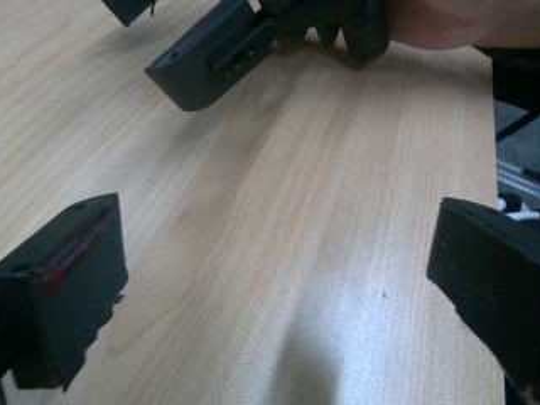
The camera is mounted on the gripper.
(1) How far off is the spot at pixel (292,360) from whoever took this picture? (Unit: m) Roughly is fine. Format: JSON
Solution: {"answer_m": 0.12}
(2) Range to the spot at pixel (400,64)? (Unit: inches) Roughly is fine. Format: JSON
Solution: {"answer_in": 10}
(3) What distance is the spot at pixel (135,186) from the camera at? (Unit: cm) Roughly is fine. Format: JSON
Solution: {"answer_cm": 15}
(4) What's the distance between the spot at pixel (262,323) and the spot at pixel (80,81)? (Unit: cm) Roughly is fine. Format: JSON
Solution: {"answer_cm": 15}
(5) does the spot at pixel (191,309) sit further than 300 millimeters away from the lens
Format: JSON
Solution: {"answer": false}
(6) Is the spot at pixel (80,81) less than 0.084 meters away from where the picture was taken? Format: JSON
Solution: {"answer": false}
